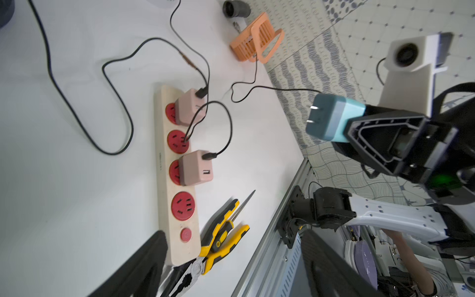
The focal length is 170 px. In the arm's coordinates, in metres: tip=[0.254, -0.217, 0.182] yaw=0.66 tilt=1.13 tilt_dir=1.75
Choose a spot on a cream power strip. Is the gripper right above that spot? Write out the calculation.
Cream power strip: at (164, 179)
Going straight down, the gripper lands at: (136, 236)
Offset right in the picture ~ 0.012 m
Offset up in the picture ~ 0.065 m
Picture right, in the arm's axes = (cos(yaw), sin(yaw)) = (cos(0.66), sin(0.66)) = (0.790, 0.613)
Picture up, in the arm's axes = (-sin(yaw), cos(yaw)) = (-0.613, 0.790)
Move = offset right * picture right + offset up * picture up = 0.012 * (0.790, 0.613) + 0.065 * (-0.613, 0.790) = (-0.030, 0.059) m
Goal = tip + move = (0.254, -0.217) + (-0.030, 0.059) = (0.224, -0.158) m
Distance to move = sqrt((-0.030)**2 + 0.059**2) = 0.066 m
Lined up (within 0.02 m)? 0.066 >= 0.02, so no
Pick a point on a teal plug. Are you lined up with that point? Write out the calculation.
Teal plug: at (331, 118)
Going straight down, the gripper lands at: (136, 236)
Offset right in the picture ~ 0.091 m
Offset up in the picture ~ 0.099 m
Picture right, in the arm's axes = (cos(yaw), sin(yaw)) = (cos(0.66), sin(0.66)) = (0.790, 0.613)
Picture up, in the arm's axes = (-sin(yaw), cos(yaw)) = (-0.613, 0.790)
Move = offset right * picture right + offset up * picture up = 0.091 * (0.790, 0.613) + 0.099 * (-0.613, 0.790) = (0.011, 0.134) m
Goal = tip + move = (0.254, -0.217) + (0.011, 0.134) = (0.265, -0.083) m
Distance to move = sqrt(0.011**2 + 0.134**2) = 0.134 m
Lined up (within 0.02 m)? 0.134 >= 0.02, so no
